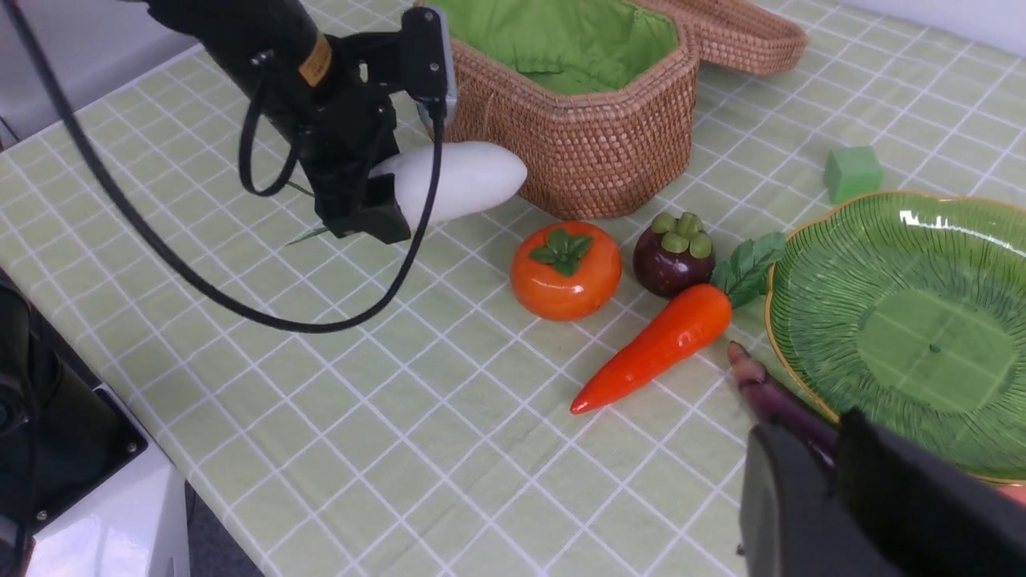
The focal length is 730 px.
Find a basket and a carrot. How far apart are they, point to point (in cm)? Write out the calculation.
Basket: at (599, 143), depth ≈ 57.7 cm
Carrot: at (689, 323), depth ≈ 52.6 cm
Gap in the image plane ≈ 15.4 cm
Depth gap = 57.7 − 52.6 = 5.1 cm
Total distance = √(gap in the image plane² + depth gap²) = √(15.4² + 5.1²) = 16.2 cm
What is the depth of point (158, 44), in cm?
100.1
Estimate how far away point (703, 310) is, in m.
0.53
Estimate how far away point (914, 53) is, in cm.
76.3
